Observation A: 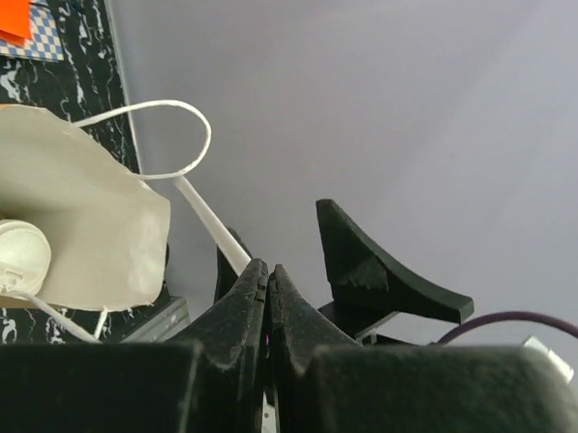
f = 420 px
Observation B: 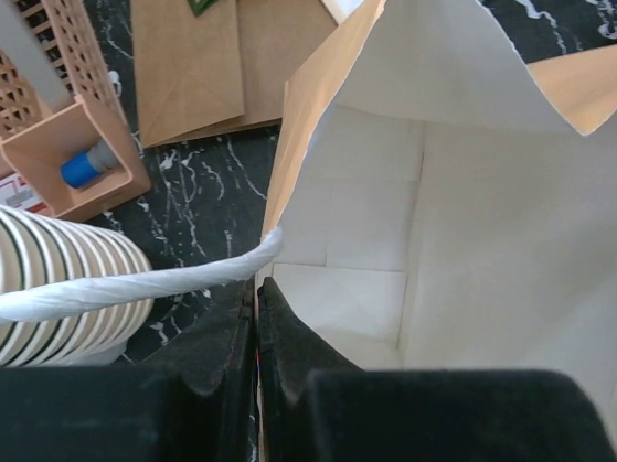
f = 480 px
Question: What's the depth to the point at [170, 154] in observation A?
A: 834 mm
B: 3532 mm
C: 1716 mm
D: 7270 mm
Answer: A

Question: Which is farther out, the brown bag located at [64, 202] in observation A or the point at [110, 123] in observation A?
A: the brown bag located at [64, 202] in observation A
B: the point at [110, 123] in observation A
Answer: B

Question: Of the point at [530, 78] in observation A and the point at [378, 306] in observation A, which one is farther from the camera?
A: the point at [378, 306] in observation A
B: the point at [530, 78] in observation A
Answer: B

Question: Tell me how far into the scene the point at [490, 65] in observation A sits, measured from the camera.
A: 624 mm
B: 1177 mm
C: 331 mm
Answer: A

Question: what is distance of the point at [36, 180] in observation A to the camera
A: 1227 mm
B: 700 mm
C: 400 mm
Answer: C

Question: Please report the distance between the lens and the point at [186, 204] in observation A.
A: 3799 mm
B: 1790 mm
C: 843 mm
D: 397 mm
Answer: C

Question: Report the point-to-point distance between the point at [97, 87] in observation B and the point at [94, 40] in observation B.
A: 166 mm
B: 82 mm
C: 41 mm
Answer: B

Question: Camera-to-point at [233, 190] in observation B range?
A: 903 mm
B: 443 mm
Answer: B

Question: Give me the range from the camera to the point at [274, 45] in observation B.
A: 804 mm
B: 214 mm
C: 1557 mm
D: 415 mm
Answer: D

